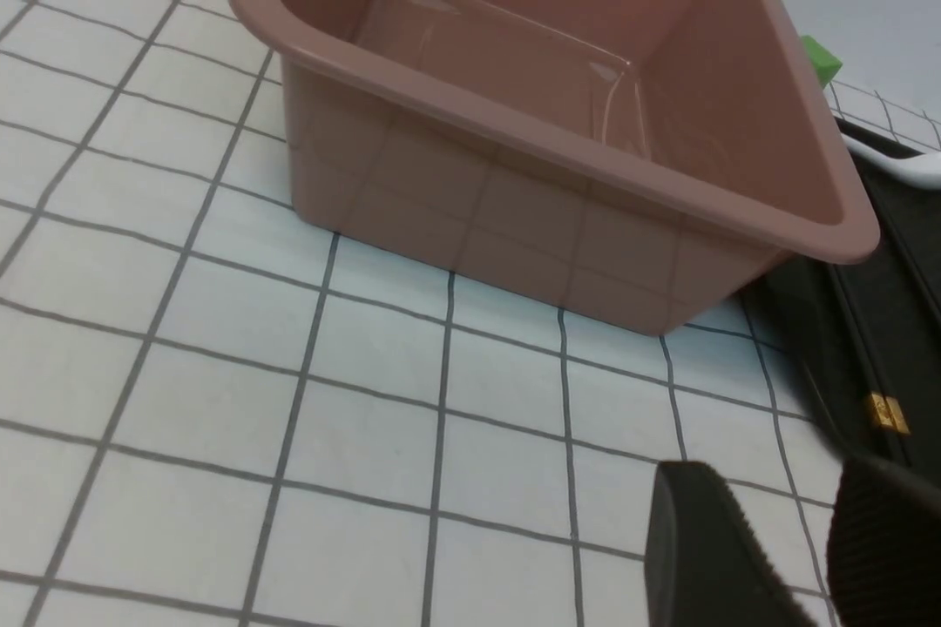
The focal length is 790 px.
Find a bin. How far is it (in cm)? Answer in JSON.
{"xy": [572, 165], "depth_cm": 24.9}
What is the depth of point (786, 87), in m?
0.341
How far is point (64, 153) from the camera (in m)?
0.285
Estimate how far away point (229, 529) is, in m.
0.215
